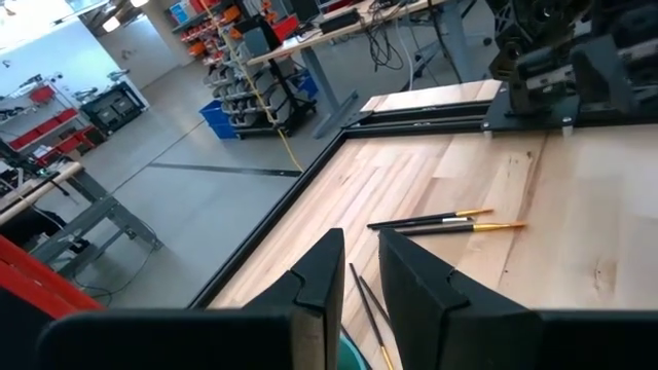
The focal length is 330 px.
From the camera, how far is point (578,63)? (in m)
0.29
From the camera, how far is point (245,105)? (in m)
3.20
From the camera, how far is point (151,225)? (in m)
2.96
From the camera, how far is point (277,35)? (in m)
2.51
